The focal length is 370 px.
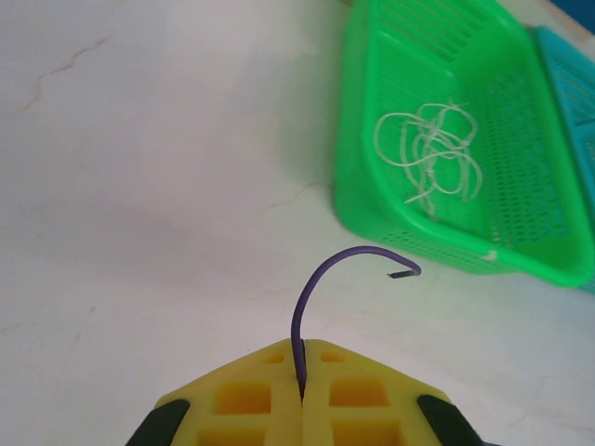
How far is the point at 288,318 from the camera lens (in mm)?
278

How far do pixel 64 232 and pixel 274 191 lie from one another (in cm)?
15.7

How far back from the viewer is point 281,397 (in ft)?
0.217

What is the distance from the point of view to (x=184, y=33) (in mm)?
336

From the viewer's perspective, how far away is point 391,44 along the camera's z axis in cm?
47.9

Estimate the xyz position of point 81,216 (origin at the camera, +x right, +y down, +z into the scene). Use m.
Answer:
(-0.143, -0.004, 0.239)

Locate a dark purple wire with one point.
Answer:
(297, 325)

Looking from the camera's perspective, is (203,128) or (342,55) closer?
(203,128)

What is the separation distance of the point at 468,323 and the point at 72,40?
0.430 metres

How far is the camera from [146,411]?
215 millimetres

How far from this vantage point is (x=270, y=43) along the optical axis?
0.382 meters

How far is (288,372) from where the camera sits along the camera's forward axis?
7.5 centimetres

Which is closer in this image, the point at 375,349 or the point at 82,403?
the point at 82,403

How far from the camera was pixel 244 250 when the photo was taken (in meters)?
0.283

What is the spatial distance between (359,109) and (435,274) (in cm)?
19.3

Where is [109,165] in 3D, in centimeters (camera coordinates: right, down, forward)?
(-13.5, -4.1, 26.0)

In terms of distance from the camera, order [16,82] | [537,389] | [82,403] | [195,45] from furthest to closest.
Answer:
[537,389] → [195,45] → [16,82] → [82,403]

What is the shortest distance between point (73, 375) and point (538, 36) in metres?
0.591
